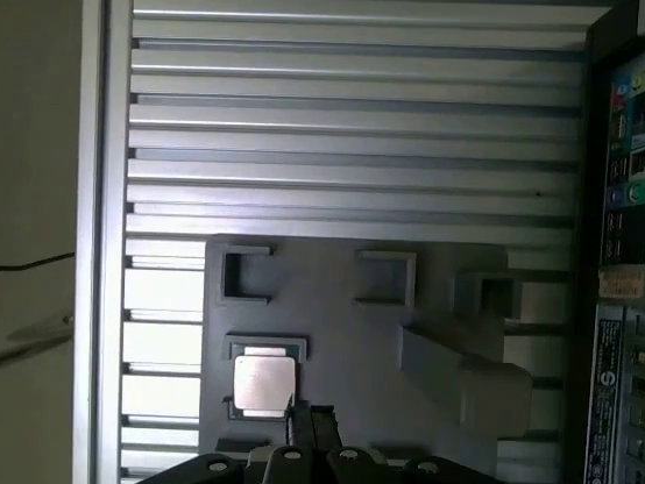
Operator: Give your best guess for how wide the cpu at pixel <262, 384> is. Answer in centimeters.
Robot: The estimated width of the cpu at pixel <262, 384> is 4.3 centimeters.
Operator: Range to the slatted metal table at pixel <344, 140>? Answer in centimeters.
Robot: The z-distance from the camera to the slatted metal table at pixel <344, 140> is 33.3 centimeters.
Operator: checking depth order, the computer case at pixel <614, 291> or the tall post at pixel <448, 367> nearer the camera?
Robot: Out of the computer case at pixel <614, 291> and the tall post at pixel <448, 367>, closest to the camera is the tall post.
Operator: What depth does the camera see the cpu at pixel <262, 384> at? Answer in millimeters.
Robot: The cpu at pixel <262, 384> has a depth from the camera of 318 millimeters.
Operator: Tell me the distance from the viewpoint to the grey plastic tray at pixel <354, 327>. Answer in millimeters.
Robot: Seen from the camera, the grey plastic tray at pixel <354, 327> lies at a depth of 331 millimeters.
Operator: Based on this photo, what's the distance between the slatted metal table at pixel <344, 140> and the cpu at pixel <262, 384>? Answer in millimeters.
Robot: Between the slatted metal table at pixel <344, 140> and the cpu at pixel <262, 384>, the distance is 184 millimeters.
